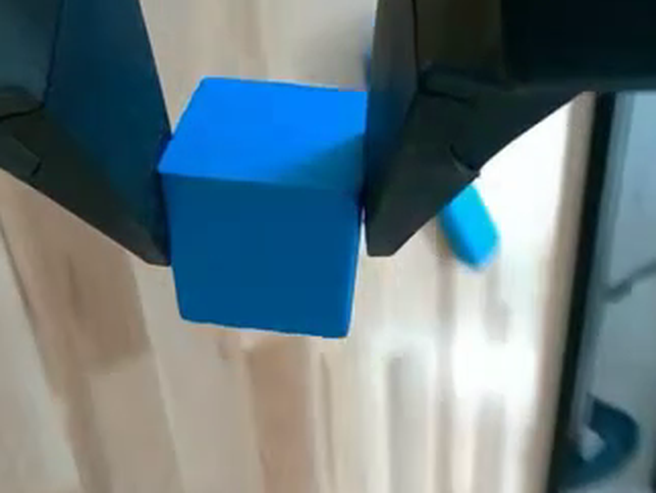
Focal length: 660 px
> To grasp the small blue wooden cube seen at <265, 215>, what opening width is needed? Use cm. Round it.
3
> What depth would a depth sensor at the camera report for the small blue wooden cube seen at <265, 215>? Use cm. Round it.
9
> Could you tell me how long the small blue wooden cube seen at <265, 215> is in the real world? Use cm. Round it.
4
